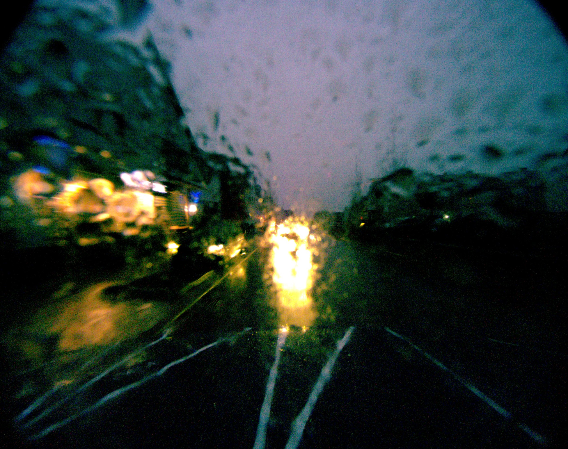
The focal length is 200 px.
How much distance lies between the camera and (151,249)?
871 centimetres

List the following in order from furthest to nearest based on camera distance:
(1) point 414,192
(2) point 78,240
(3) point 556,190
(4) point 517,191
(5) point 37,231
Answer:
(1) point 414,192, (4) point 517,191, (3) point 556,190, (2) point 78,240, (5) point 37,231

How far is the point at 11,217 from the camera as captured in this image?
4831 millimetres

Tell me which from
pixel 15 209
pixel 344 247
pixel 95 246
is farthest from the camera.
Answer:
pixel 344 247

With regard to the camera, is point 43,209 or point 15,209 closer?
point 15,209

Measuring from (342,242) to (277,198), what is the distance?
1948cm

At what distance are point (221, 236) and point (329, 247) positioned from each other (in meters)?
6.76

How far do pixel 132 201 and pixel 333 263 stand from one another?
866 cm

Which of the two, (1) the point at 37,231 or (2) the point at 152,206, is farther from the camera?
(2) the point at 152,206

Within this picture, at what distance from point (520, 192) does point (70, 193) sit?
140ft

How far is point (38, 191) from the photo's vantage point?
208 inches

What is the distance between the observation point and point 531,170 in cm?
2796

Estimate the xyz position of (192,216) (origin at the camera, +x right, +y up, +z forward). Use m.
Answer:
(-5.98, 0.68, 12.87)

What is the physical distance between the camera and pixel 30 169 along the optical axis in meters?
5.07

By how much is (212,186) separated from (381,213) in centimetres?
4433

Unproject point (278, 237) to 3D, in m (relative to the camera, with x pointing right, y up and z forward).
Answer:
(-0.53, -0.85, 15.32)

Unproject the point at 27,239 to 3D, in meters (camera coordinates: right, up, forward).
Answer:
(-6.58, -0.34, 5.10)

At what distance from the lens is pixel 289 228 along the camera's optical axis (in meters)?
15.0

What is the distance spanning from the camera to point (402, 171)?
35.4 ft

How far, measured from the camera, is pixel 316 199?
1659 inches

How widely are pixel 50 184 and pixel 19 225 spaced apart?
1414 millimetres

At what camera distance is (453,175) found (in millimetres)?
28660
